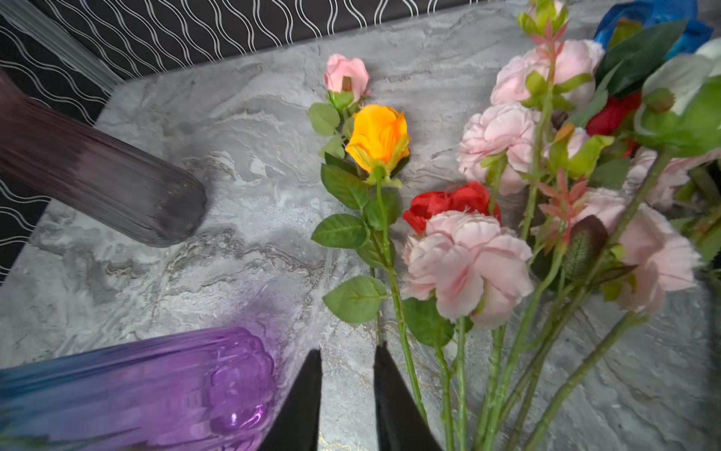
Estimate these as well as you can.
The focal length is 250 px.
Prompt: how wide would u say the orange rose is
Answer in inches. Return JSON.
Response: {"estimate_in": 2}

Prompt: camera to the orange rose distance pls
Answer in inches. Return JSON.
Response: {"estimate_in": 10}

